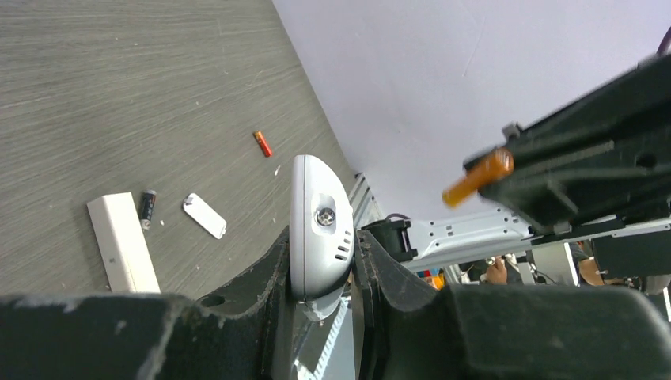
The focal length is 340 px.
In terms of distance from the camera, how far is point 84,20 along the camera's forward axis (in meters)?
0.336

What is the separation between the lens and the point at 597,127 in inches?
6.78

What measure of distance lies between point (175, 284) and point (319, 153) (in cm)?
42.6

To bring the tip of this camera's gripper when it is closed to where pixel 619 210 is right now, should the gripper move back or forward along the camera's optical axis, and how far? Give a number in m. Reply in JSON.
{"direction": "forward", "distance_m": 0.045}

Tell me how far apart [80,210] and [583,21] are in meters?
0.815

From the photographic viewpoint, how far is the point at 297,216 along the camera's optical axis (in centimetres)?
9.7

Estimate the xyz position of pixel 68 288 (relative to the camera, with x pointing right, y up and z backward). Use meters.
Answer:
(-0.207, -0.076, -0.262)

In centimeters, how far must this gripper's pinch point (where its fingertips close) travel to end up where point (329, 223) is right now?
5.2

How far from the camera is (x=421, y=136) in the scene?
2.600 feet

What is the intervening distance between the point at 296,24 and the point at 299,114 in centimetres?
22.7

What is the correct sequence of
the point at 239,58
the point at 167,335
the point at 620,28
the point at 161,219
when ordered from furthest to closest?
1. the point at 620,28
2. the point at 239,58
3. the point at 161,219
4. the point at 167,335

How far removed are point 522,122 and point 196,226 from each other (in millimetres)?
670

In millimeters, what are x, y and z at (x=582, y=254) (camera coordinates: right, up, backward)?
(673, -173, -921)

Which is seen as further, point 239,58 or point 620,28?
point 620,28

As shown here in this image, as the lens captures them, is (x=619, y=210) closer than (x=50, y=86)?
Yes

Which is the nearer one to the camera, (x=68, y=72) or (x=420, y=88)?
(x=68, y=72)

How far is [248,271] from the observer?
3.65 inches

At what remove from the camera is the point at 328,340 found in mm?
543

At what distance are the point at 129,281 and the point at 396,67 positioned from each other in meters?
0.648

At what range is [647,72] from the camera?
17.3 cm

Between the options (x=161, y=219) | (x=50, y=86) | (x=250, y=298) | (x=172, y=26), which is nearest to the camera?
(x=250, y=298)

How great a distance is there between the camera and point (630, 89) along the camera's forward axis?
0.173 metres

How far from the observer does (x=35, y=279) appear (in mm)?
246

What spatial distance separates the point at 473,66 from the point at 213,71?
51.2 cm

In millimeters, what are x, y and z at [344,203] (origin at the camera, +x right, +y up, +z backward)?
(3, -4, -103)

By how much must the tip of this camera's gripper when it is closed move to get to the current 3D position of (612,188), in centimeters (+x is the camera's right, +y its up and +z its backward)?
(15.1, 2.0, -3.1)

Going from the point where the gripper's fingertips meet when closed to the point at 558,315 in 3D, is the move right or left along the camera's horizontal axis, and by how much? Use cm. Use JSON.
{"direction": "right", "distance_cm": 2.5}
